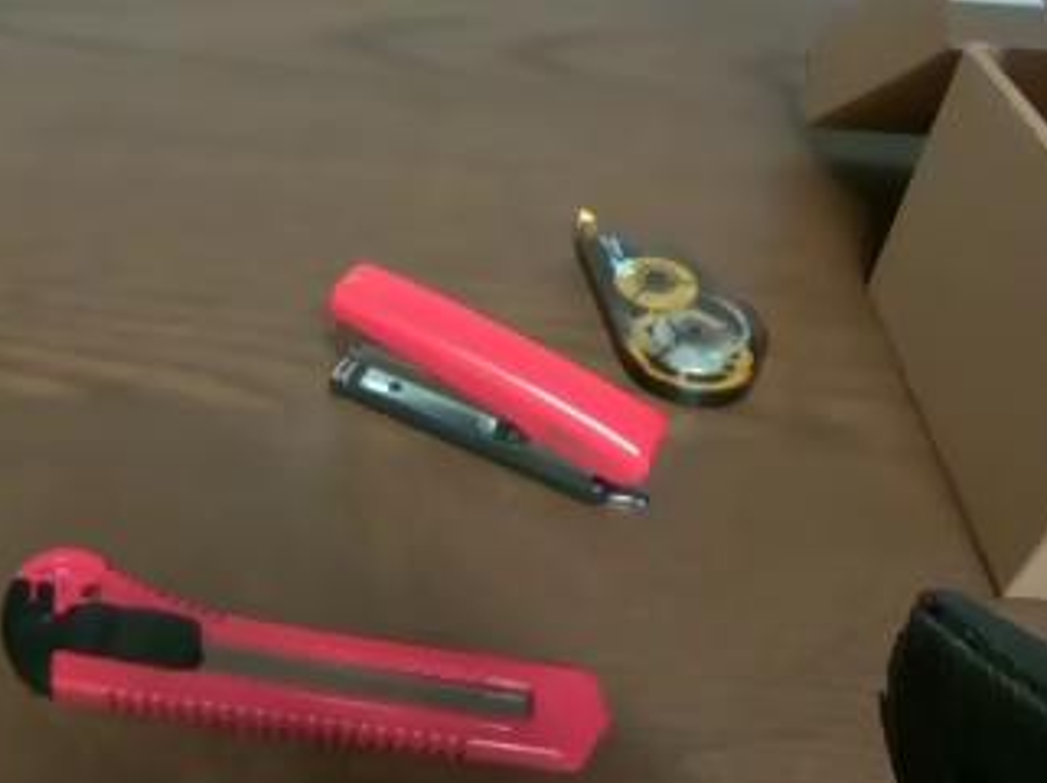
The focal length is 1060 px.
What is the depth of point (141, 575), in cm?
27.7
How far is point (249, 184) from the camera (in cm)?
41.9
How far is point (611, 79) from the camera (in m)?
0.503
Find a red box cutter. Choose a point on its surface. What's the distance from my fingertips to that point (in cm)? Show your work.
Where the fingertips would meet: at (385, 649), depth ≈ 9.5 cm
Red box cutter: at (115, 647), depth ≈ 24.6 cm
Forward = object depth - fingertip depth = 24.6 - 9.5 = 15.1 cm
Right of the fingertips ≈ -6.4 cm
Down from the fingertips ≈ 5.3 cm
Straight-line distance = √(forward² + right² + down²) = √(15.1² + (-6.4)² + 5.3²) = 17.2 cm
